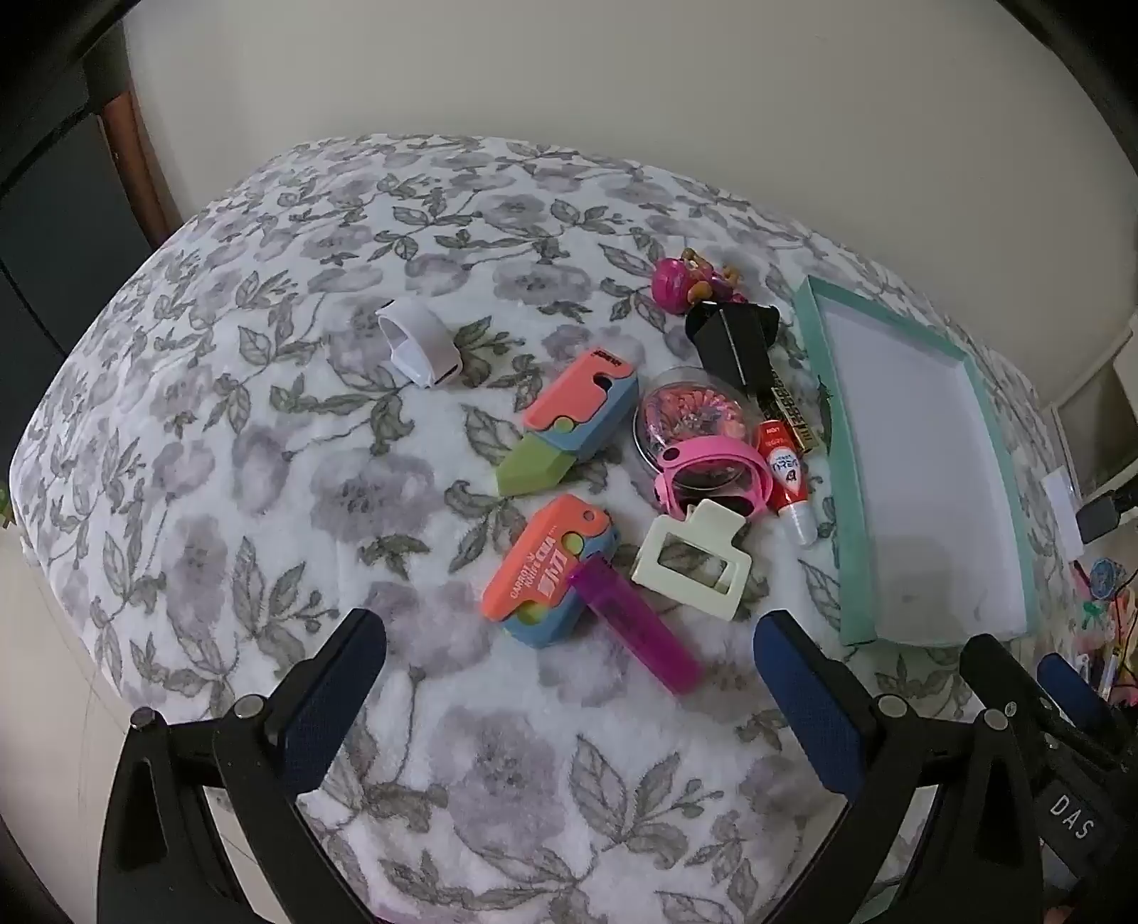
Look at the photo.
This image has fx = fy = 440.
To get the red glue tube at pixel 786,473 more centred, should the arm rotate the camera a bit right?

Yes.

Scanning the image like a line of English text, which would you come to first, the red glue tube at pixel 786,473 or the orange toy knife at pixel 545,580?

The orange toy knife.

